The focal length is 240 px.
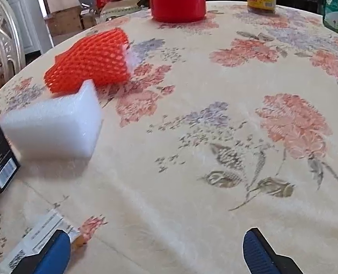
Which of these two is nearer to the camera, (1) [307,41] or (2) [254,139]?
(2) [254,139]

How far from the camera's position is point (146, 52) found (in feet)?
1.30

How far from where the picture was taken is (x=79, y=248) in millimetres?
149

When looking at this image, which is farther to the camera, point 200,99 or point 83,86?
point 200,99

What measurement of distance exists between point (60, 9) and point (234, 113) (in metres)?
4.22

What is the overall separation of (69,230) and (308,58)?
454mm

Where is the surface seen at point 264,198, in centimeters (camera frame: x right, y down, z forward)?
(7.5, 4.6, 17.4)

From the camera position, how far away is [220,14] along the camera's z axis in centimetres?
59.7

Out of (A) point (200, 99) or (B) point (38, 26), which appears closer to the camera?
(A) point (200, 99)

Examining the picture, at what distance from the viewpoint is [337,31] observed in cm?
54.3

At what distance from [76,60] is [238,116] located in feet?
0.68

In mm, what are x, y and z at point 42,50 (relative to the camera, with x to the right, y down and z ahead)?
(-1664, -1227, 2809)

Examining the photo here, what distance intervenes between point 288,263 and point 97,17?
396.7cm

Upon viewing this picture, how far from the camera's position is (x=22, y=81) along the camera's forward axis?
1.249 feet

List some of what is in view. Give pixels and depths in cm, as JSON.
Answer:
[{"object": "floral cloth", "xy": [234, 166], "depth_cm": 20.0}]

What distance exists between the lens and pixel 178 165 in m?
0.20

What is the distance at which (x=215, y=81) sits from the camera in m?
0.31

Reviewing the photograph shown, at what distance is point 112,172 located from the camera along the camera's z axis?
20.3 centimetres
